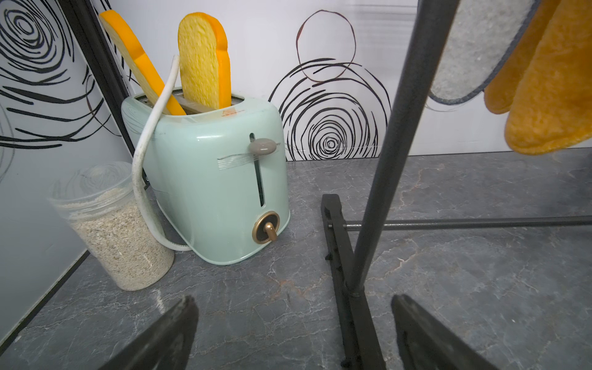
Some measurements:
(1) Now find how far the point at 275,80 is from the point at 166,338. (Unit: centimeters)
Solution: Estimated: 44.8 centimeters.
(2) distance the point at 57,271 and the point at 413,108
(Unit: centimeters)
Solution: About 46.6 centimeters.
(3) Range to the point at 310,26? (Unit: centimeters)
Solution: Its depth is about 39.5 centimeters.
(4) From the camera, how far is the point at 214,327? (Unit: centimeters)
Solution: Somewhere near 20.4 centimeters.
